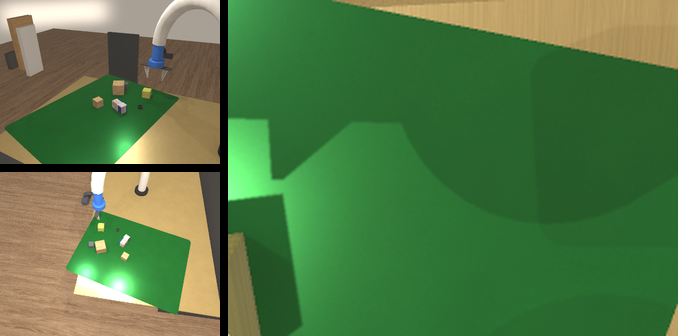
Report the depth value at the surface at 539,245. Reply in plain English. From the viewpoint of this photo, the surface at 539,245 is 0.176 m away.
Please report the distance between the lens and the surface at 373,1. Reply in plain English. The z-distance from the camera to the surface at 373,1 is 0.160 m.
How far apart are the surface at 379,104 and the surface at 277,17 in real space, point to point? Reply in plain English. The real-world distance between the surface at 379,104 and the surface at 277,17 is approximately 0.030 m.
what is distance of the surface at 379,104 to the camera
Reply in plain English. Seen from the camera, the surface at 379,104 lies at a depth of 0.163 m.
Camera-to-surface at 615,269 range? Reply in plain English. The range from the camera to the surface at 615,269 is 0.180 m.
